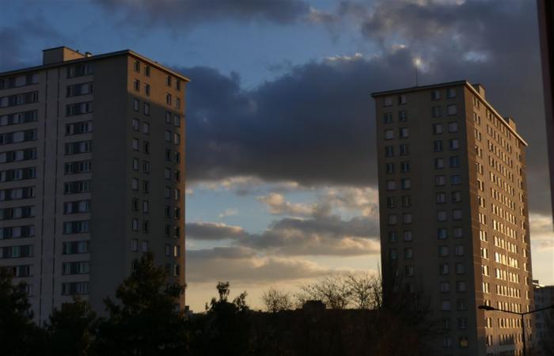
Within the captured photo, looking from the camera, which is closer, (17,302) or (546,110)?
(546,110)

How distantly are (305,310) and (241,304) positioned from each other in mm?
22745

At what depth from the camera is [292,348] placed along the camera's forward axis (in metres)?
68.1

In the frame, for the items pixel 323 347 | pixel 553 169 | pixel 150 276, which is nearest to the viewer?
pixel 553 169

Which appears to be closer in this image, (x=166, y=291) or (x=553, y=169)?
(x=553, y=169)

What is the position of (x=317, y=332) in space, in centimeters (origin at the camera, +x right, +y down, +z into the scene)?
(316, 1198, 6906)

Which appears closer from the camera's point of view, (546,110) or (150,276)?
(546,110)

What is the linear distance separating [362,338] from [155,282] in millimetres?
26220

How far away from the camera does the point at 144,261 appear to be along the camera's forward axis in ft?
173

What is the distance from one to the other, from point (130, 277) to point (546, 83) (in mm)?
39349

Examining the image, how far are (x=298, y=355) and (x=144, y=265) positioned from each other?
19.9m

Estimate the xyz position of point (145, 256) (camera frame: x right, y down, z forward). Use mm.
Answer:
(-7955, 4754, 53844)

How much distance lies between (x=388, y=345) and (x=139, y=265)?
3355 cm

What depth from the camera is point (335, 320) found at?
72.2 meters

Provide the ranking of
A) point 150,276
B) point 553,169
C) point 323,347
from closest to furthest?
point 553,169, point 150,276, point 323,347

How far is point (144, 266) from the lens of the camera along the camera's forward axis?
52219mm

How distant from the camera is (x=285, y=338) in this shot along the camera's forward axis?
7006cm

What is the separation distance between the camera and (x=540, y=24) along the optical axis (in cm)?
1598

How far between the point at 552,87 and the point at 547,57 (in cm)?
55

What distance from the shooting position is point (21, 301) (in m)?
51.9

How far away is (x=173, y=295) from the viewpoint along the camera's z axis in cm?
5244

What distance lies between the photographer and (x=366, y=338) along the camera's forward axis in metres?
75.1

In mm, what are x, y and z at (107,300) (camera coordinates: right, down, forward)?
(-9832, 7082, 51656)
